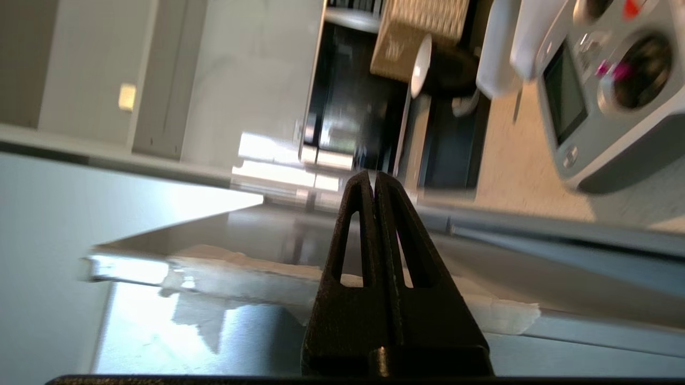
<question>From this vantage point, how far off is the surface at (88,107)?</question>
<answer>1.219 meters</answer>
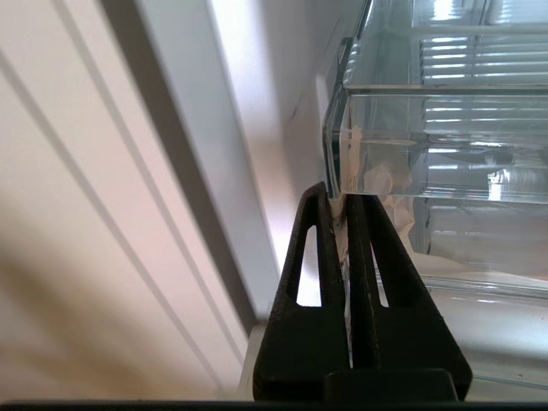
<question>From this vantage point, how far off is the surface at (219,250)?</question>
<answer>0.296 meters</answer>
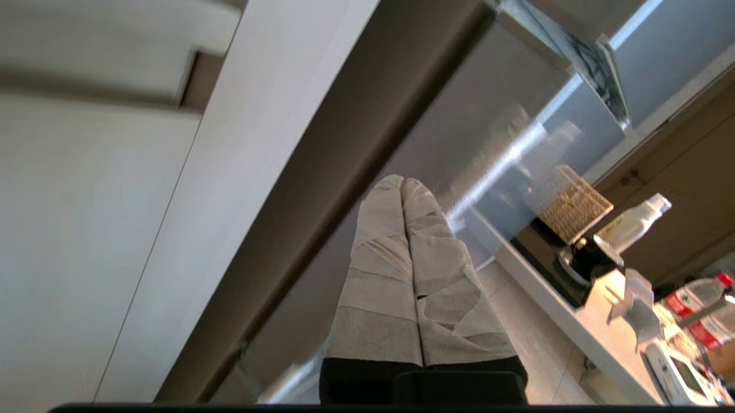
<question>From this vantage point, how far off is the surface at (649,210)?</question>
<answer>0.976 meters</answer>
